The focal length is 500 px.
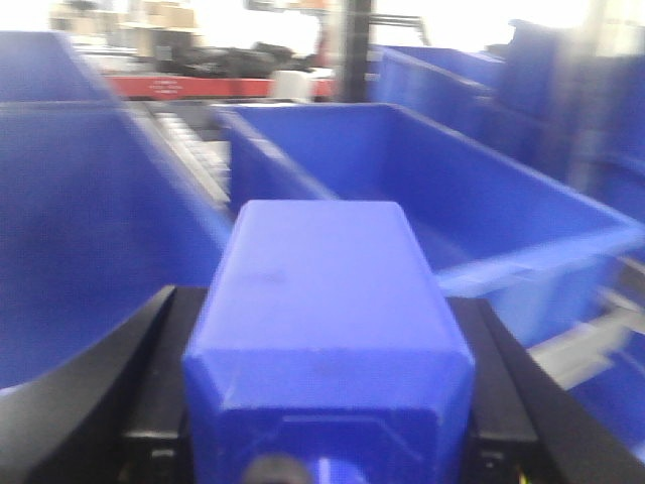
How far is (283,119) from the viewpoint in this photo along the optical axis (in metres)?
0.847

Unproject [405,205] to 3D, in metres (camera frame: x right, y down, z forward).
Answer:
(0.172, -0.027, 0.902)

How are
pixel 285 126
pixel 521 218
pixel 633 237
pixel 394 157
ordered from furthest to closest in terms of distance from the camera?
pixel 394 157, pixel 285 126, pixel 521 218, pixel 633 237

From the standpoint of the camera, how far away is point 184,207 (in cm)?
49.6

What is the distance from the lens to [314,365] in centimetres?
7.0

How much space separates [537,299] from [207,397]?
0.523m

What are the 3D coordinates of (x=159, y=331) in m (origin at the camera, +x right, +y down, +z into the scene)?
(-0.029, 0.021, 0.096)

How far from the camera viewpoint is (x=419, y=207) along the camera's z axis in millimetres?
877

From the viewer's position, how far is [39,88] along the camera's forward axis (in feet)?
3.447

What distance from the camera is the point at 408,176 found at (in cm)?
89.9

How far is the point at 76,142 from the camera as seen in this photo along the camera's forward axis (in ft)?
2.077

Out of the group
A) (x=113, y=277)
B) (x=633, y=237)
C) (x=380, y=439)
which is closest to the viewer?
(x=380, y=439)

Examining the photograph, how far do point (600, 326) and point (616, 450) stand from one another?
640 mm

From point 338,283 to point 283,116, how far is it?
78.0 centimetres

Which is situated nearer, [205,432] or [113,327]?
[205,432]

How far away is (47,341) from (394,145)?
640mm

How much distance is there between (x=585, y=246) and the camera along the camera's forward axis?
523 mm

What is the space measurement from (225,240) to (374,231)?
319mm

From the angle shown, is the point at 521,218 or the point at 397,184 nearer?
the point at 521,218

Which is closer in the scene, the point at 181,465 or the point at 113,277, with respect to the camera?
the point at 181,465

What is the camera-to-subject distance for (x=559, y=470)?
6.4 cm

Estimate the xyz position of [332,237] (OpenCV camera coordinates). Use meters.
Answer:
(0.004, 0.004, 0.102)

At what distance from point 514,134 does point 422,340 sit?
2.847ft
